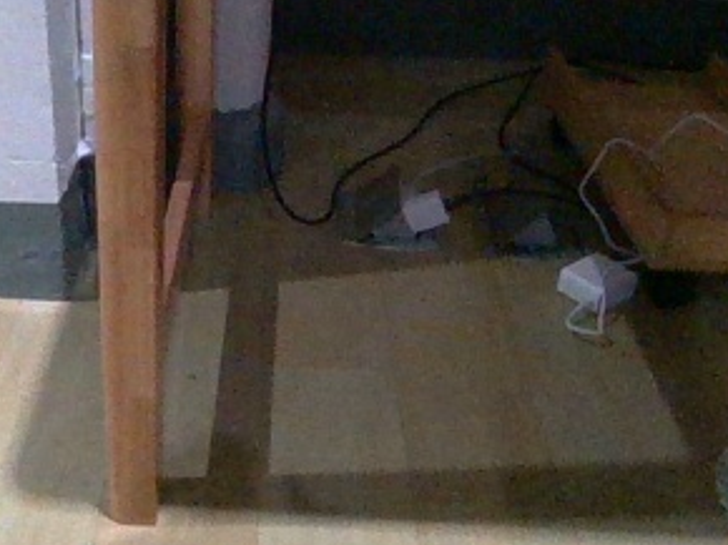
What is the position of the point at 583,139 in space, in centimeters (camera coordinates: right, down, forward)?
(25.9, -16.0, 123.7)

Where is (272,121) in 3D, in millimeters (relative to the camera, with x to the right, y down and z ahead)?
(-112, -183, 1210)

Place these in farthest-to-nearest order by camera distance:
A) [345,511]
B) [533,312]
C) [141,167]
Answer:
[533,312]
[345,511]
[141,167]

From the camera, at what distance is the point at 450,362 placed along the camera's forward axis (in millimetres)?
949

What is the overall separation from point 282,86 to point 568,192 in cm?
43.5

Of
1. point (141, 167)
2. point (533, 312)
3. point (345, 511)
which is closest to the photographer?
point (141, 167)

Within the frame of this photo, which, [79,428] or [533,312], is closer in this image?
[79,428]

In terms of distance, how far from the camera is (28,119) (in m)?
0.973

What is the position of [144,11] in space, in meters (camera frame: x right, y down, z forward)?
(-0.121, -0.144, 0.537)

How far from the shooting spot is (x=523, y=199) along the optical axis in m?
1.213

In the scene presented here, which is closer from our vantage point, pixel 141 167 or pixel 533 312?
pixel 141 167

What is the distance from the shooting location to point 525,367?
954mm

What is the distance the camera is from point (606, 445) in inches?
34.72

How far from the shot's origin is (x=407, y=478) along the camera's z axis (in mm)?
823

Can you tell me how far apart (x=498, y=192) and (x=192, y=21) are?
0.420 metres

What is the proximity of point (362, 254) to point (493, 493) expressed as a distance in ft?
1.112

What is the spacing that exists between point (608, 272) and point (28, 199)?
604 millimetres

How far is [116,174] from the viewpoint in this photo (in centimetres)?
58.8

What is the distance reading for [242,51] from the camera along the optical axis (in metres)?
1.123

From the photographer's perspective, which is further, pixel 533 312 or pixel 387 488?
pixel 533 312

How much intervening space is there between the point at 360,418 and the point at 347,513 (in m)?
0.109

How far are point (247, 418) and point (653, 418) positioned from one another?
0.355 meters

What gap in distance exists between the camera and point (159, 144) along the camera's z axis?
1.974 ft
